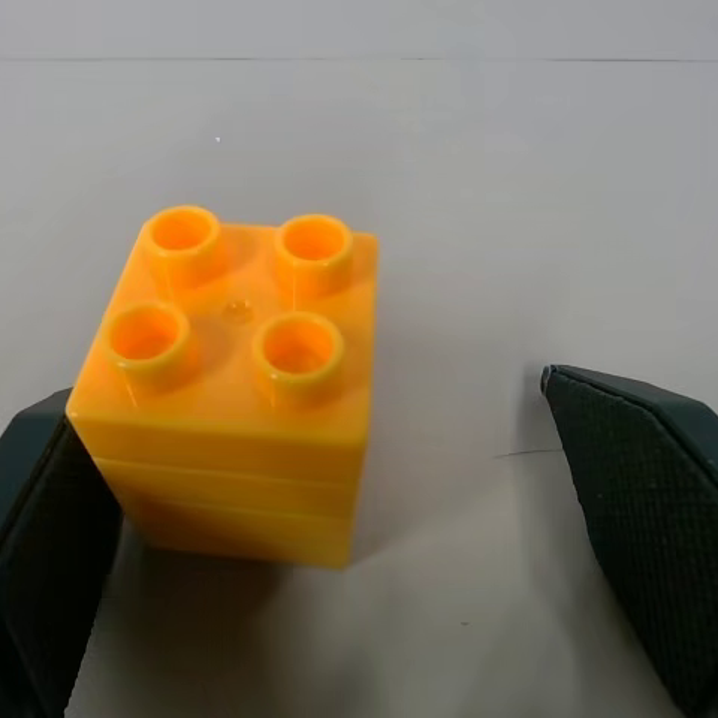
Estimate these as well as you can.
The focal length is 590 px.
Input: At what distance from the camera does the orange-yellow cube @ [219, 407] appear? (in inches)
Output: Around 2.5 in
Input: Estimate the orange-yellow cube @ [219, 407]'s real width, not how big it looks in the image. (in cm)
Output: Around 3.3 cm
